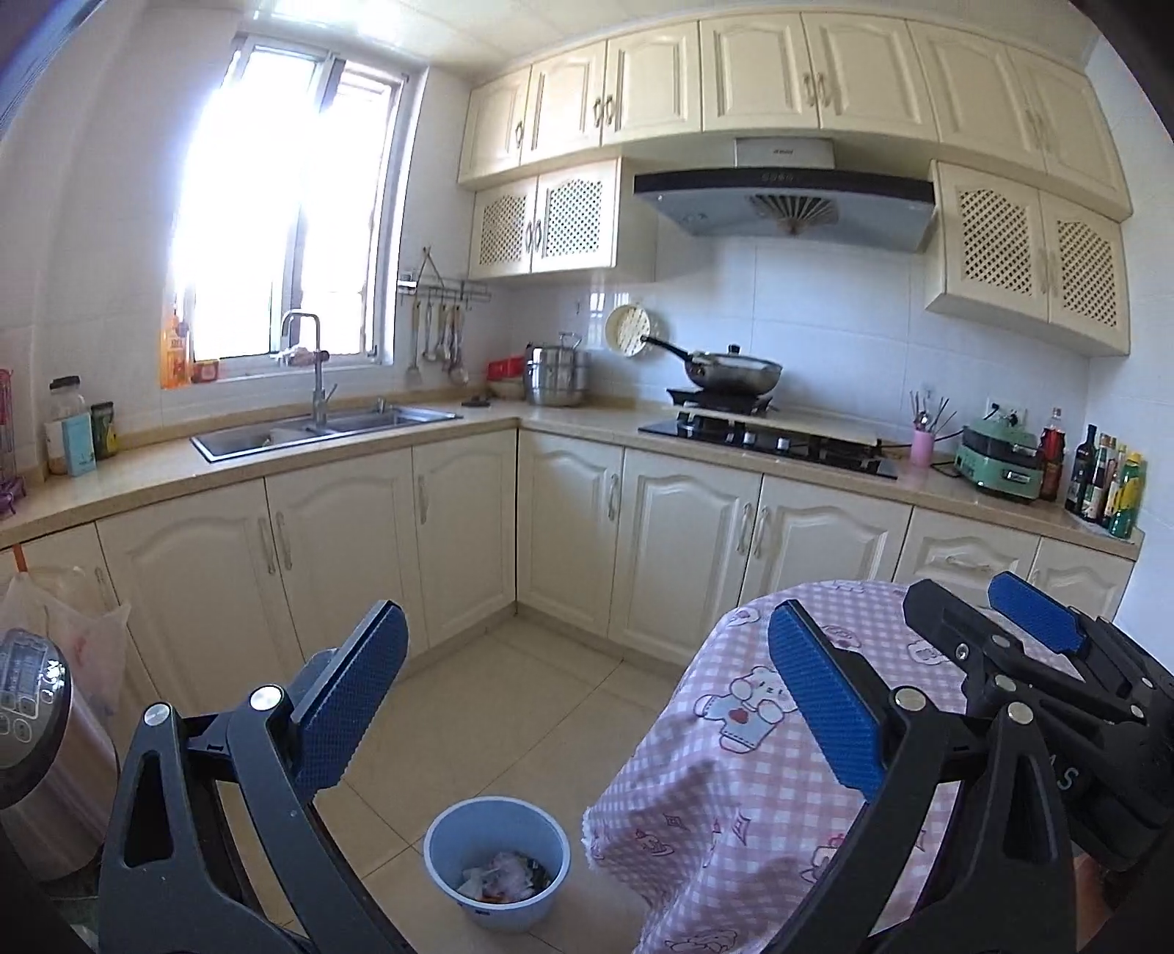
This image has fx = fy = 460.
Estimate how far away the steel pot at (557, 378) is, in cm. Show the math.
Physical size ≈ 25.4 cm
Edges: (525, 367), (588, 371)
Size in pixels = sqrt((588 - 525)^2 + (371 - 367)^2) = 63 px
Distance = focal length * physical size / size in pixels = 460 * 25.4 / 63 = 185.5 cm
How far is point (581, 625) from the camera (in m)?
1.530
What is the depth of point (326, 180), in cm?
128.4
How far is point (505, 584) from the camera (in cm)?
162.0
